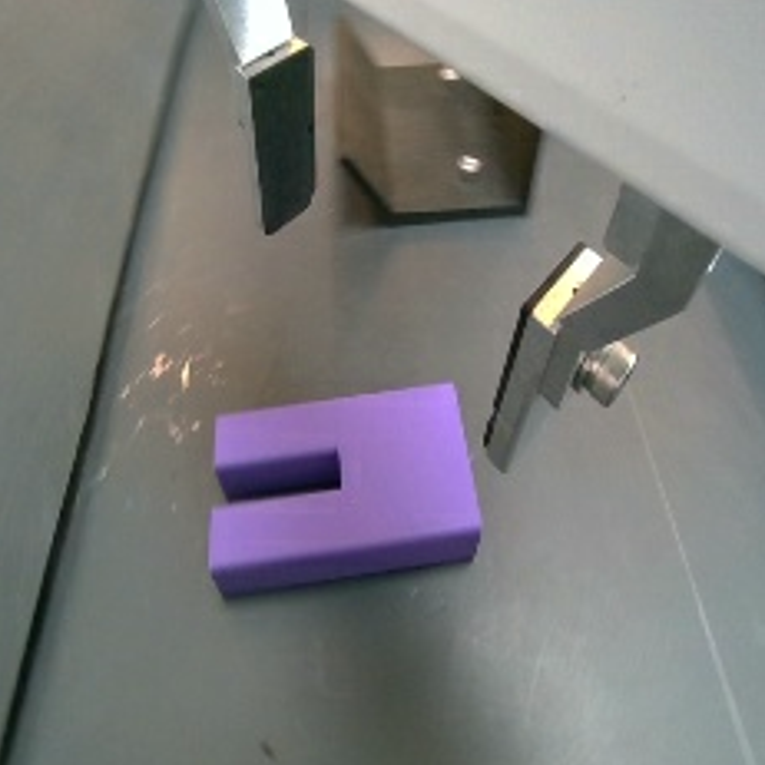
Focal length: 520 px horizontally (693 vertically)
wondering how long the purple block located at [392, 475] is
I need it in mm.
around 97 mm
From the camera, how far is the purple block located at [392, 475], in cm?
around 20.0 cm
